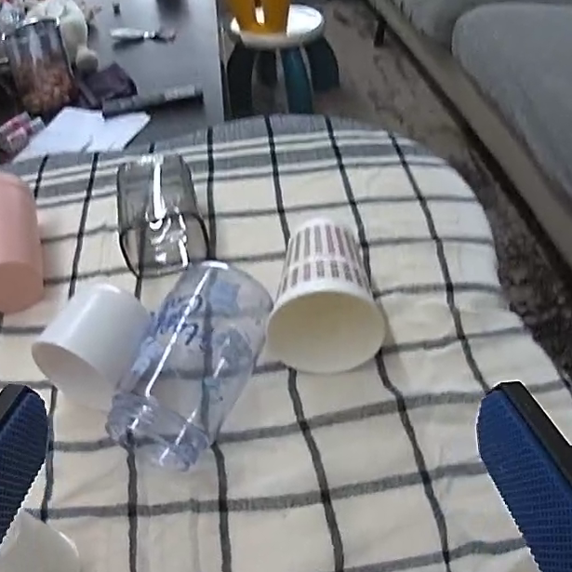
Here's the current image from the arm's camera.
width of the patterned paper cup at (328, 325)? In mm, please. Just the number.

64

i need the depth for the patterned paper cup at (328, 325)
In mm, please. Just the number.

344

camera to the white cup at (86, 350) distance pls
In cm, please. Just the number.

32.3

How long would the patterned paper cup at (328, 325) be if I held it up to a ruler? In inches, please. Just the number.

3.9

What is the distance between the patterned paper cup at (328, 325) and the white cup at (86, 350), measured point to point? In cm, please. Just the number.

14.7

